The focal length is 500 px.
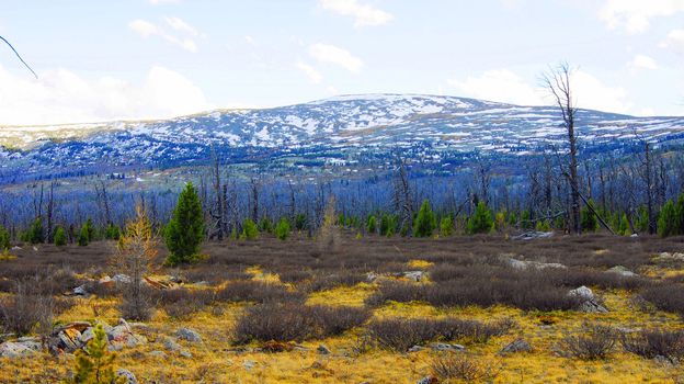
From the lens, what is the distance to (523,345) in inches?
307

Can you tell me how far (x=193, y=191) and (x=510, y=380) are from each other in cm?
1917

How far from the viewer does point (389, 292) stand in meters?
12.9

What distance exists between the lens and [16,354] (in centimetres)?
713

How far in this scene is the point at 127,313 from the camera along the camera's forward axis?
1082 cm

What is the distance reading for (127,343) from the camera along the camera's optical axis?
8156 millimetres

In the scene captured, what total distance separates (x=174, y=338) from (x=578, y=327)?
7.35 meters

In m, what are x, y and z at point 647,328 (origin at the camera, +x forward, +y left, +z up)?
(8.82, -5.36, -2.40)

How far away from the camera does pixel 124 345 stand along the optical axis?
807 cm

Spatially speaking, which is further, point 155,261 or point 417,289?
point 155,261

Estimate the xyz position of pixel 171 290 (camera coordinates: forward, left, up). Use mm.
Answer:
(14008, 4754, -2736)

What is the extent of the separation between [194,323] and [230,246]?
23531mm

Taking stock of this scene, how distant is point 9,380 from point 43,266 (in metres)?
17.4

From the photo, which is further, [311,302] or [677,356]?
[311,302]

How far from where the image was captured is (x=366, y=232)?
62531mm

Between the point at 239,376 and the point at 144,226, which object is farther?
the point at 144,226

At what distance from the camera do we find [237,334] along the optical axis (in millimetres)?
8922

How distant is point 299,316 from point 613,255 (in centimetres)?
1528

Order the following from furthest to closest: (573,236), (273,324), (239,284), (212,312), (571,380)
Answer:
(573,236), (239,284), (212,312), (273,324), (571,380)

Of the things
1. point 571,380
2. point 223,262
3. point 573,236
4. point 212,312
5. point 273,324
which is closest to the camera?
point 571,380

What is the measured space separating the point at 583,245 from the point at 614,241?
5.51 ft

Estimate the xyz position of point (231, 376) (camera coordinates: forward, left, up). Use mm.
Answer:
(6738, 1478, -2478)

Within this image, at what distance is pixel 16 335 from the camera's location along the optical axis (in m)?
8.80
